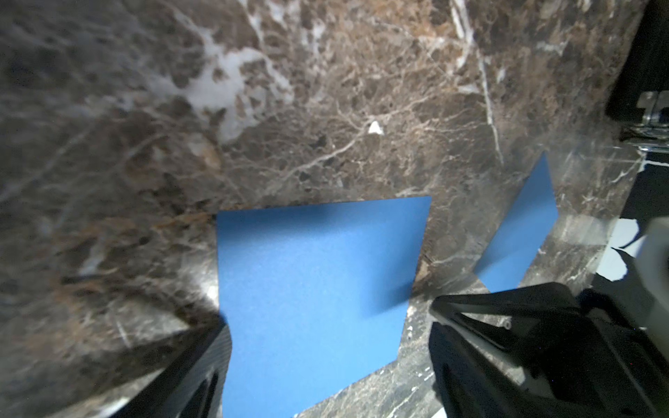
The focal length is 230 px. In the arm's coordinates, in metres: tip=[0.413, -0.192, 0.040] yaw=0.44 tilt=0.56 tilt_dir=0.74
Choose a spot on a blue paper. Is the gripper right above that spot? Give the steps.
Blue paper: pixel (317, 267)
Spot straight below the gripper: (305, 301)
Error right in the image ≈ 0.006 m
Error up in the image ≈ 0.016 m
Image right, in the arm's axes = (cos(yaw), sin(yaw)) = (cos(0.44), sin(0.44)) = (0.905, 0.426)
Image up, in the arm's axes = (-sin(yaw), cos(yaw)) = (-0.426, 0.905)
Move = error right × image right + error up × image up = 0.006 × (0.905, 0.426) + 0.016 × (-0.426, 0.905) = (-0.001, 0.017) m
New position = tip + move = (0.413, -0.192) + (-0.001, 0.017) = (0.412, -0.175) m
Length of the move = √((-0.001)² + 0.017²) = 0.017 m
Lined up (within 0.02 m)? 0.017 < 0.02, so yes
